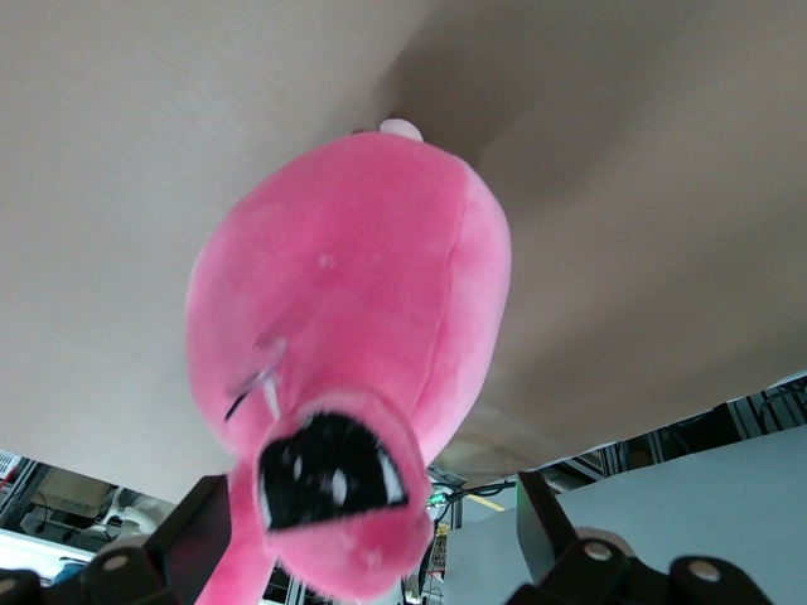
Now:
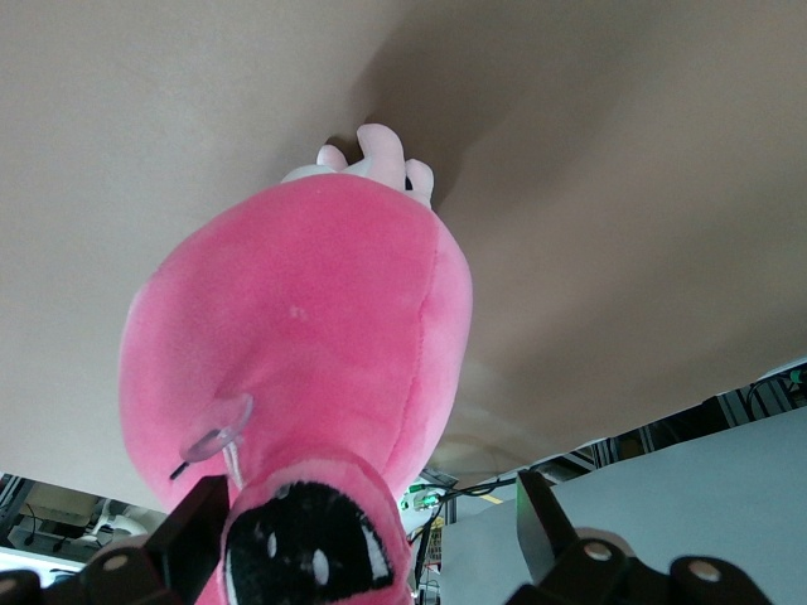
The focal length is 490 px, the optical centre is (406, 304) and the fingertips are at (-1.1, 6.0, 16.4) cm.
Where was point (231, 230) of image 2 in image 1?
[270, 190]
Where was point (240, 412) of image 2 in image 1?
[275, 354]
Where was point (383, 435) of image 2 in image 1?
[412, 376]
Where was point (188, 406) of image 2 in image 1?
[235, 353]
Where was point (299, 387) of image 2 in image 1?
[329, 332]
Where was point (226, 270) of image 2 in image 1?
[264, 226]
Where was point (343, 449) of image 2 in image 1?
[367, 385]
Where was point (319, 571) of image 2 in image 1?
[337, 492]
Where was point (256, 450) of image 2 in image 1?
[291, 389]
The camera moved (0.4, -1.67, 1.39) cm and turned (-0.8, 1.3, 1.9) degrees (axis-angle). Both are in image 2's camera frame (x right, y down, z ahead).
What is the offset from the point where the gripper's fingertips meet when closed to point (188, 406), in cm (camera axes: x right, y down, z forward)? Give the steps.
In image 1: (235, 353)
Lens distortion: small
Corrected for the turn = (235, 353) rotated by (0.8, -1.3, -1.9) degrees = (224, 352)
Shift in y = 352 - 406 = -54 px
Pixels from centre = 352 - 304 = 48 px
Depth = (focal length · move down - pixels from centre · move ahead) / shift = (490 · (-1.67) - 48 · 1.39) / (-54) = (-818.3 - 66.72) / (-54) = -885.02 / (-54) = 16.4 cm
Right of the camera = (x - centre x) · depth / focal length = (188 - 406) · 16.4 / 490 = -7.3 cm
Down from the camera = (y - centre y) · depth / focal length = (406 - 304) · 16.4 / 490 = 3.4 cm
From the fingertips = (right, down, depth) - fingertips = (-7.3, 3.4, 16.4) - (-1.1, 6.0, 16.4) = (-6.2, -2.6, 0.0) cm
Would the fingertips close on that exact spot? no
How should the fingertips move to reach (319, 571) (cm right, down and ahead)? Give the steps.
In image 1: (337, 492)
Lens distortion: small
Corrected for the turn = (337, 492) rotated by (0.8, -1.3, -1.9) degrees = (332, 487)
Shift in y = 487 - 571 = -84 px
Pixels from centre = 487 - 304 = 183 px
Depth = (focal length · move down - pixels from centre · move ahead) / shift = (490 · (-1.67) - 183 · 1.39) / (-84) = (-818.3 - 254.37) / (-84) = -1072.67 / (-84) = 12.8 cm
Right of the camera = (x - centre x) · depth / focal length = (319 - 406) · 12.8 / 490 = -2.3 cm
Down from the camera = (y - centre y) · depth / focal length = (571 - 304) · 12.8 / 490 = 7.0 cm
From the fingertips = (right, down, depth) - fingertips = (-2.3, 7.0, 12.8) - (-1.1, 6.0, 16.4) = (-1.2, 1.0, -3.6) cm
Would the fingertips close on that exact spot? maybe
